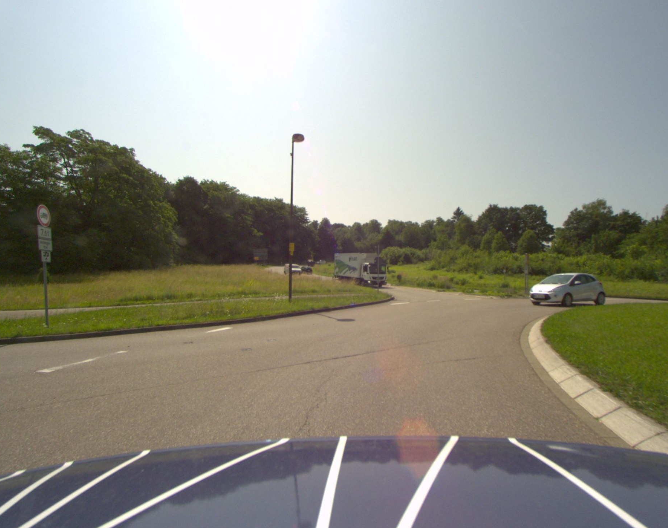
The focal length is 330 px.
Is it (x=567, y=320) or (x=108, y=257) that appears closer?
(x=567, y=320)

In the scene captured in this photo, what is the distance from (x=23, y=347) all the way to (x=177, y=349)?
3.69m

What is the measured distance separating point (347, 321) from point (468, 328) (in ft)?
12.8

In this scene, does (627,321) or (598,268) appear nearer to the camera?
(627,321)

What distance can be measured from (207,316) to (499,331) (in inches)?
351

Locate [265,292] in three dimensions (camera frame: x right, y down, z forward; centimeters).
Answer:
(-462, 198, 2276)

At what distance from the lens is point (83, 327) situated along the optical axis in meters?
10.5

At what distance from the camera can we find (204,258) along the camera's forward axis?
80184 mm

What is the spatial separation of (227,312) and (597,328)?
35.9ft

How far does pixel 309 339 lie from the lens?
8.25 metres

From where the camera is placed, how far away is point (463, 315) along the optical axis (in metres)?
12.1

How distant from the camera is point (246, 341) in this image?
26.9 ft

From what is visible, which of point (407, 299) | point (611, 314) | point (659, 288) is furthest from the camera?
point (659, 288)

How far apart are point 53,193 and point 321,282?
38.3 meters

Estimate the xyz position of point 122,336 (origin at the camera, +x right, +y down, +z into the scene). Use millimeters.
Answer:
(-5471, 1899, 8698)

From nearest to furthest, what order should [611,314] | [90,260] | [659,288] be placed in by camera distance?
[611,314] → [659,288] → [90,260]

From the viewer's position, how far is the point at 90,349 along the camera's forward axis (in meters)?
7.61

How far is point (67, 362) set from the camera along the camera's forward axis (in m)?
6.50

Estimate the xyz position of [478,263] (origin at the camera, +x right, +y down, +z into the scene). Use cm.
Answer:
(2180, 5, 4845)

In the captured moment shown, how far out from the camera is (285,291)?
23.9m

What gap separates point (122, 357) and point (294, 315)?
614 centimetres

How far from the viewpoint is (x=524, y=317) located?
428 inches

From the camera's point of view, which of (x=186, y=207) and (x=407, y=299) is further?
(x=186, y=207)
